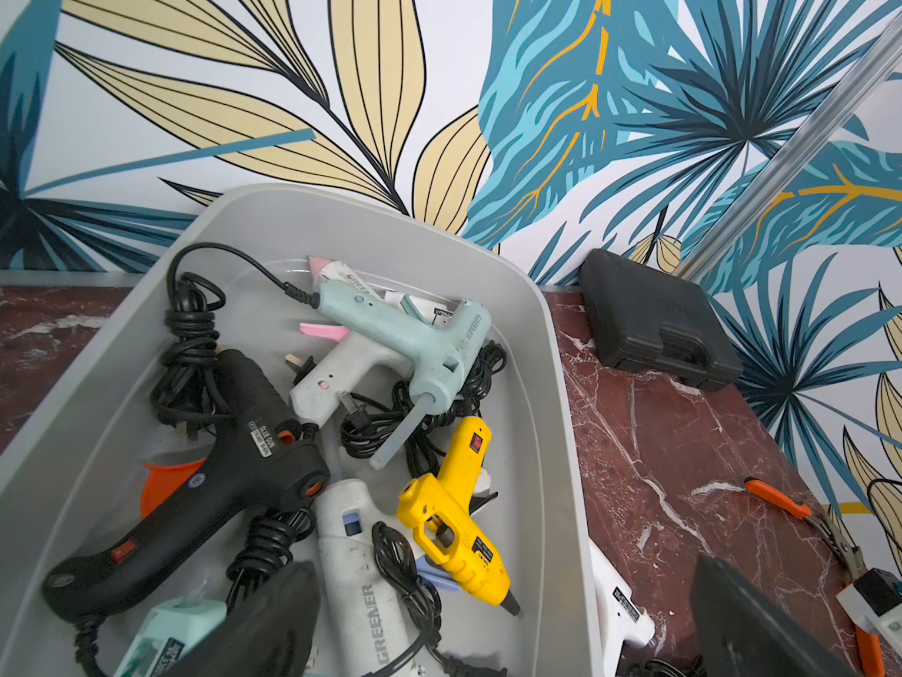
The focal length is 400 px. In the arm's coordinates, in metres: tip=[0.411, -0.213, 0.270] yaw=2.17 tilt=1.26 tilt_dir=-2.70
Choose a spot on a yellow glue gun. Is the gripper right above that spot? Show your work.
Yellow glue gun: pixel (460, 548)
Spot straight below the gripper: (369, 668)
Gap right in the image ≈ 0.054 m
Gap up in the image ≈ 0.071 m
Image right, in the arm's axes = (cos(yaw), sin(yaw)) = (cos(2.17), sin(2.17)) = (-0.564, 0.826)
Image up, in the arm's axes = (-sin(yaw), cos(yaw)) = (-0.826, -0.564)
Move = gap right · image right + gap up · image up = 0.054 · (-0.564, 0.826) + 0.071 · (-0.826, -0.564) = (-0.089, 0.005) m
Goal = tip + move = (0.411, -0.213) + (-0.089, 0.005) = (0.322, -0.208) m
Length of the move = √((-0.089)² + 0.005²) = 0.089 m
Lined up (within 0.02 m)? 0.089 ≥ 0.02, so no
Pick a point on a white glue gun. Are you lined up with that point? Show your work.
White glue gun: pixel (625, 621)
Spot straight below the gripper: (369, 668)
Gap right in the image ≈ 0.219 m
Gap up in the image ≈ 0.046 m
Image right, in the arm's axes = (cos(yaw), sin(yaw)) = (cos(2.17), sin(2.17)) = (-0.564, 0.826)
Image up, in the arm's axes = (-sin(yaw), cos(yaw)) = (-0.826, -0.564)
Move = gap right · image right + gap up · image up = 0.219 · (-0.564, 0.826) + 0.046 · (-0.826, -0.564) = (-0.162, 0.155) m
Goal = tip + move = (0.411, -0.213) + (-0.162, 0.155) = (0.249, -0.058) m
Length of the move = √((-0.162)² + 0.155²) = 0.224 m
Lined up (within 0.02 m)? 0.224 ≥ 0.02, so no
